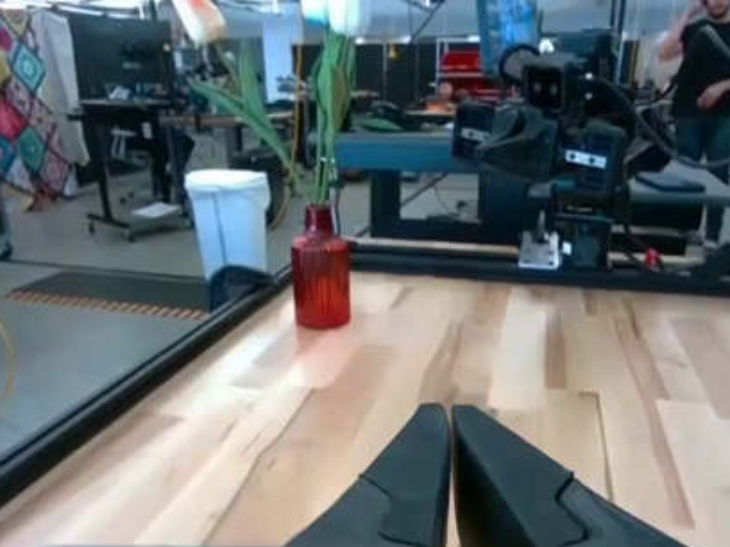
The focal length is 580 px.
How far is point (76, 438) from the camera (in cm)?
40.2
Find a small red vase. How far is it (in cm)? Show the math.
Pixel: (322, 294)
Endpoints: (321, 206), (321, 328)
Size in pixels = 328 - 206 = 122 px
Physical size ≈ 12.4 cm
Distance = focal length * physical size / size in pixels = 580 * 12.4 / 122 = 59.0 cm
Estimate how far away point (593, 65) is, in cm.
58.2
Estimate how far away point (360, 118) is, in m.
1.18
